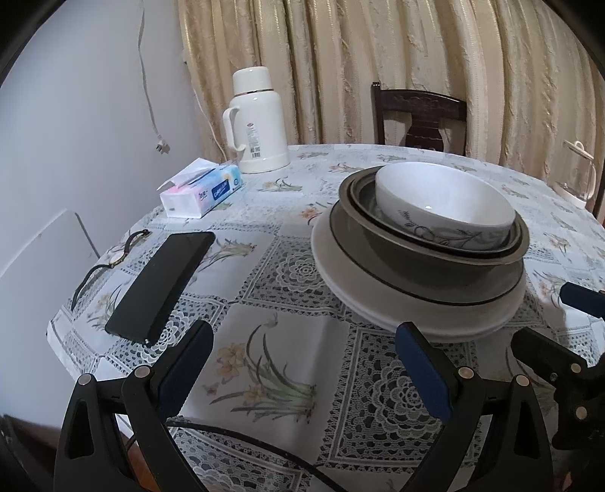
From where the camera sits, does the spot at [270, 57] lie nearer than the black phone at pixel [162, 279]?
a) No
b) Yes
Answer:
a) No
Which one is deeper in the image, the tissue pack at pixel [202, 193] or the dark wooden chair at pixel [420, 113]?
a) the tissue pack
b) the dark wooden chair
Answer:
b) the dark wooden chair
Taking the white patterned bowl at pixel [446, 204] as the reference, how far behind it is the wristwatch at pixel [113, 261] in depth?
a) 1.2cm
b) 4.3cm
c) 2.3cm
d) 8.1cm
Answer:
d) 8.1cm
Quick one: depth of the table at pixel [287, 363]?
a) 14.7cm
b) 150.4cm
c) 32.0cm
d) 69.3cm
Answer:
a) 14.7cm
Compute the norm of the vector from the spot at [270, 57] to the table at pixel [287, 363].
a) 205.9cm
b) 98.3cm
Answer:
b) 98.3cm
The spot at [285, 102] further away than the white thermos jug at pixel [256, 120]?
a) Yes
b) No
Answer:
a) Yes
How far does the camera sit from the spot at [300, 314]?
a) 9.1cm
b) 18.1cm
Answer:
b) 18.1cm
